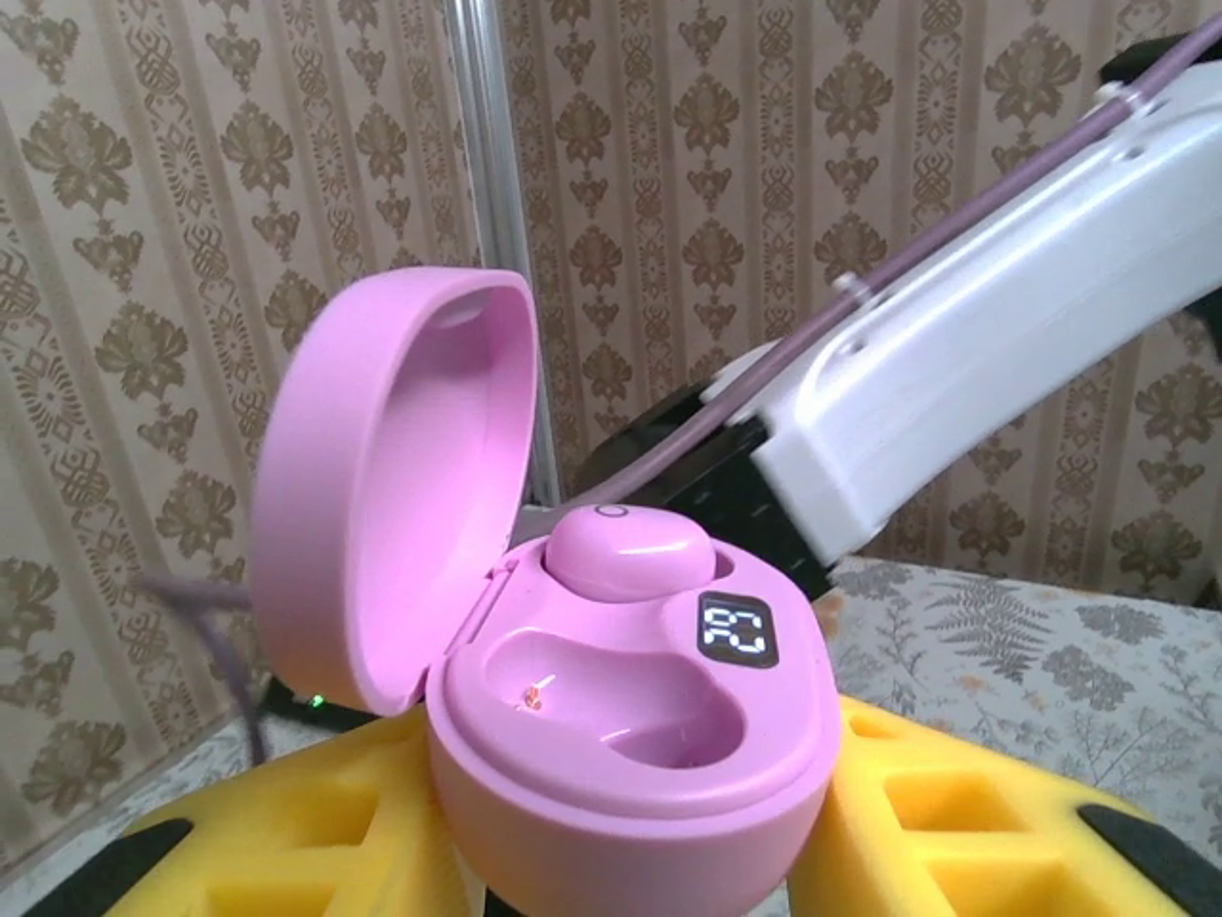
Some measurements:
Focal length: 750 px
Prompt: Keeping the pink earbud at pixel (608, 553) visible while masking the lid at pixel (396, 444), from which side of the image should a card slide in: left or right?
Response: left

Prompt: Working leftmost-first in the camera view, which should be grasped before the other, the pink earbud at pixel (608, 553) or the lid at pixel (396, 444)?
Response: the lid

